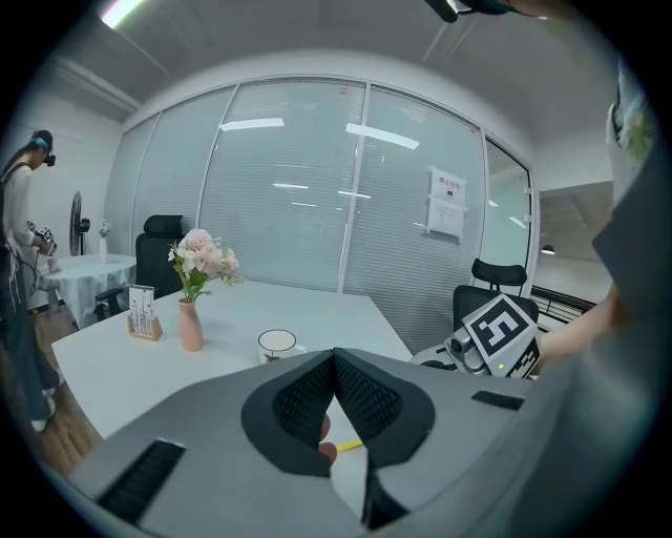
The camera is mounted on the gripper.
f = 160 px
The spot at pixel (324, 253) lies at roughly 102.0cm from the camera.
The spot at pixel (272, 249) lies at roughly 100.4cm from the camera.
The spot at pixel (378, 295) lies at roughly 108.1cm from the camera.
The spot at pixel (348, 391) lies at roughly 7.8cm from the camera.
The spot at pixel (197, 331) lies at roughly 31.6cm from the camera.
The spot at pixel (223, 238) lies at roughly 97.9cm from the camera.
